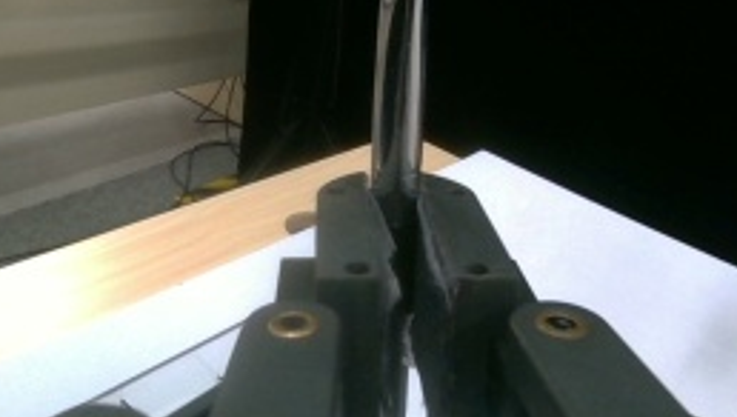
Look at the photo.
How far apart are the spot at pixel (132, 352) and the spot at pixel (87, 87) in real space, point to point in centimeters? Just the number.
139

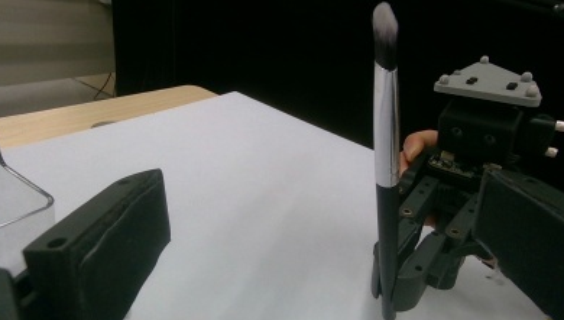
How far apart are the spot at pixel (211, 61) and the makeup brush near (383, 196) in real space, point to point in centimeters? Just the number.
137

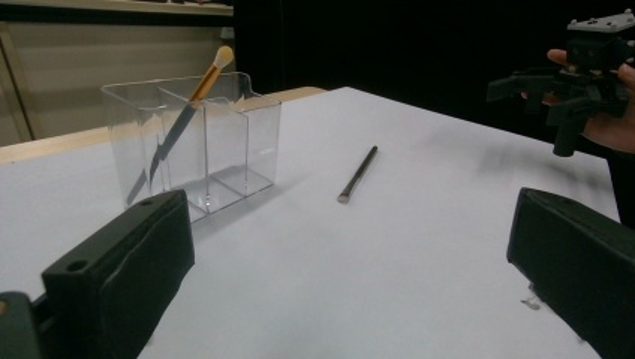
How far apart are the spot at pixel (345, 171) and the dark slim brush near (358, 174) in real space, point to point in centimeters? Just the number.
2

